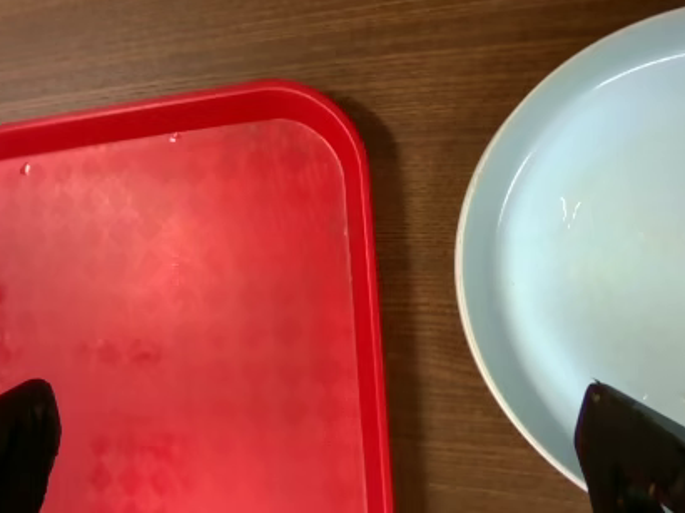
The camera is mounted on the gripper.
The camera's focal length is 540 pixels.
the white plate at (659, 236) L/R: right
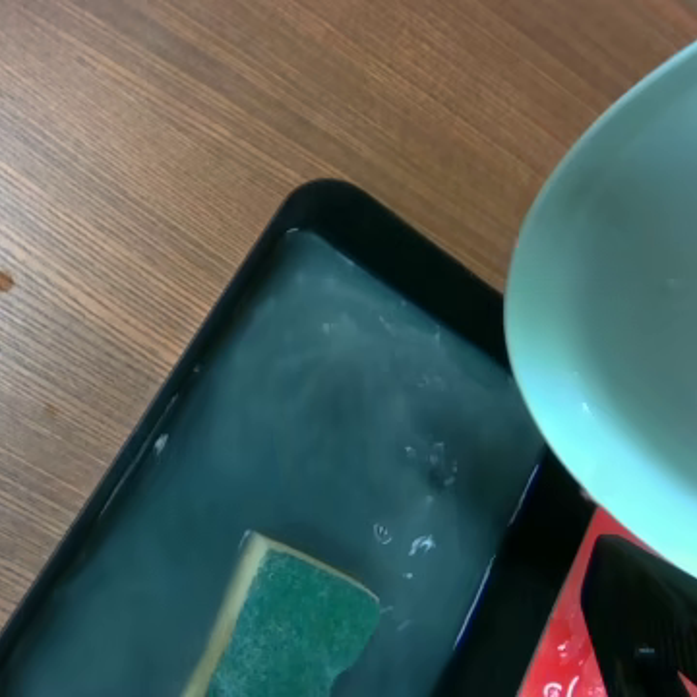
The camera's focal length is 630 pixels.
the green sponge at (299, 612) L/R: right
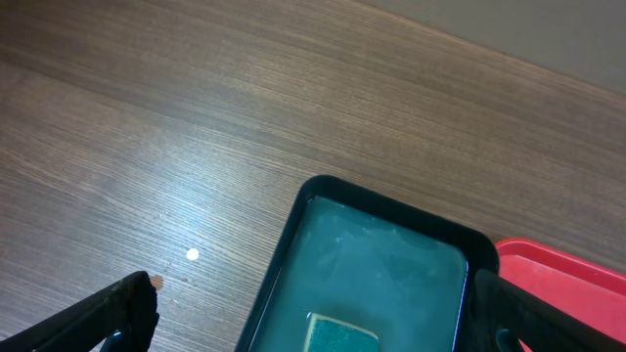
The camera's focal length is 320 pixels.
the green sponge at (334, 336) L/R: right
